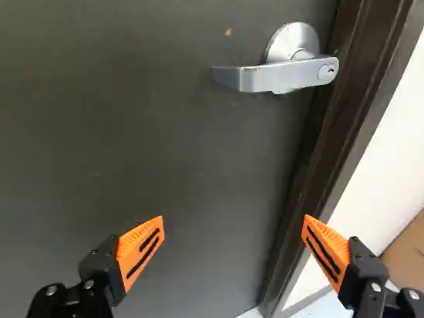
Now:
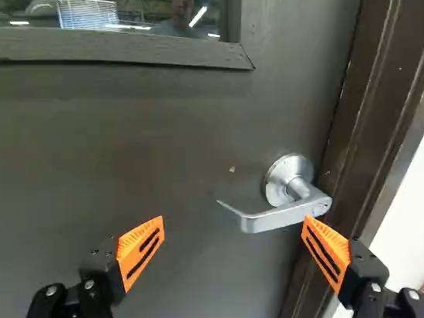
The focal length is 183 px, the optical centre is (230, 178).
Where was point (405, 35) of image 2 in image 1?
out of view
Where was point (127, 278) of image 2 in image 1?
on the gripper
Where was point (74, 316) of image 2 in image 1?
on the gripper
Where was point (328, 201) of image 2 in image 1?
[335, 65]
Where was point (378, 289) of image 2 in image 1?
on the gripper
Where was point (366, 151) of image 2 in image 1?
[378, 10]
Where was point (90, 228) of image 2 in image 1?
[76, 86]
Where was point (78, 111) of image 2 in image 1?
out of view
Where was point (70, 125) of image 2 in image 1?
out of view
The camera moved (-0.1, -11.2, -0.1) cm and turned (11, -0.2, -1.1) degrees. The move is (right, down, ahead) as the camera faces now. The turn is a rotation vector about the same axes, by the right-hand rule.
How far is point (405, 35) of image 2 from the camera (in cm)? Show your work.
Match in image 1: out of view, so can't triangulate
Depth ≈ 18.1 cm
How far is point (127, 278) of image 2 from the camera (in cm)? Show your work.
Match in image 1: it moves with the camera, so can't triangulate
Depth ≈ 12.7 cm
